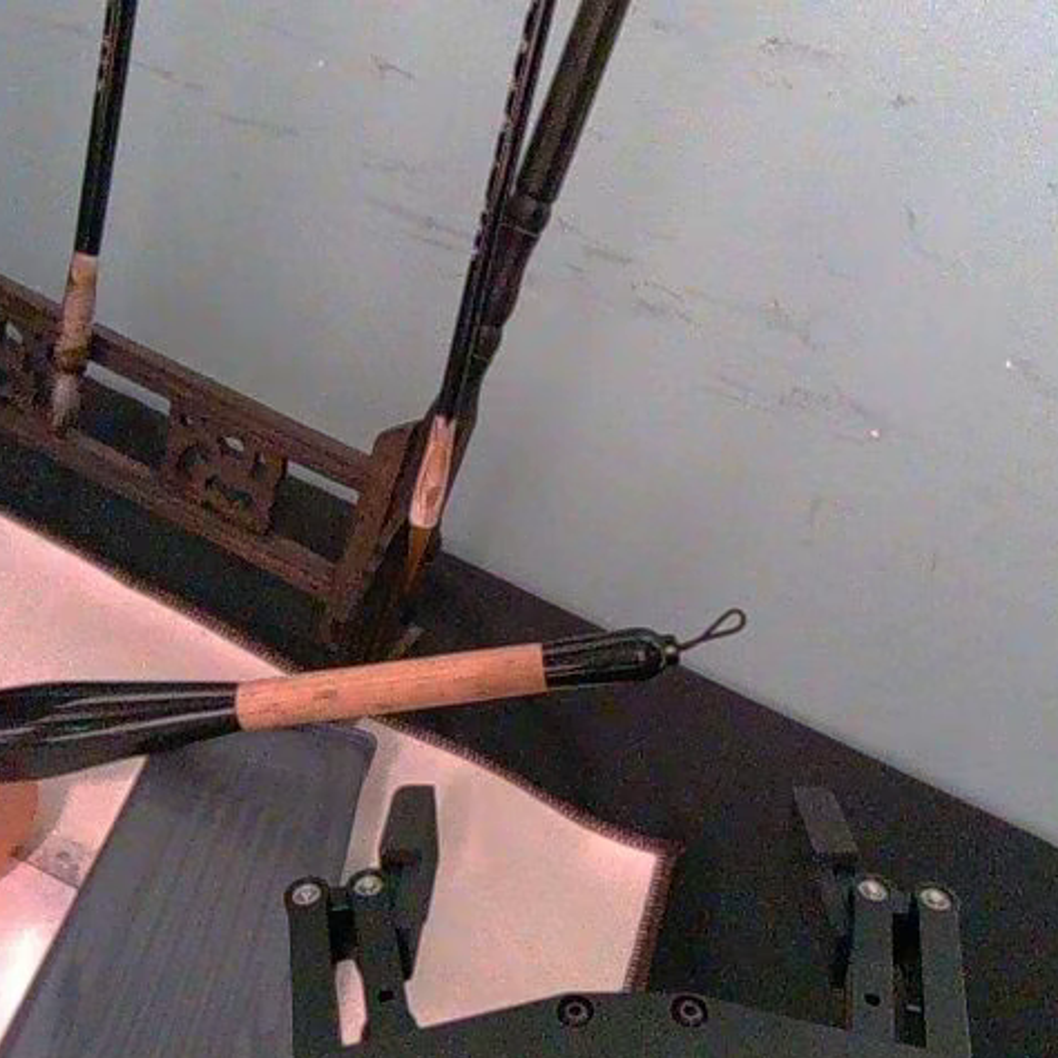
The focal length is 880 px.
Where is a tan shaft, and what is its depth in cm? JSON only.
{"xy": [378, 690], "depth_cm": 22.8}
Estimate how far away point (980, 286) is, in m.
0.376
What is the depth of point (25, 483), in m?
0.388
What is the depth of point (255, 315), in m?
0.477
